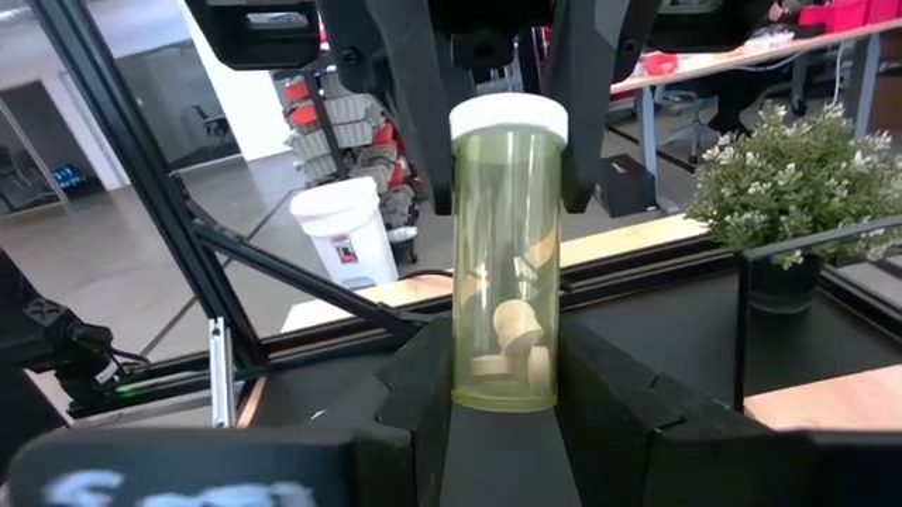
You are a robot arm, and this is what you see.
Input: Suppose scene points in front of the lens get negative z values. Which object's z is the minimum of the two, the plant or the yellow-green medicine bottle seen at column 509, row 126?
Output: the plant
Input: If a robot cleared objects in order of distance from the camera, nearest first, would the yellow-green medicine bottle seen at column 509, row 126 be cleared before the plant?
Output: yes
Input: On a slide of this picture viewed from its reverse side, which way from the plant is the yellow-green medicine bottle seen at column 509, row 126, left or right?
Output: right
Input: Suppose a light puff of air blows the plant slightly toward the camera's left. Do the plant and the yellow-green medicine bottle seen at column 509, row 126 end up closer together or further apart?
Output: closer together
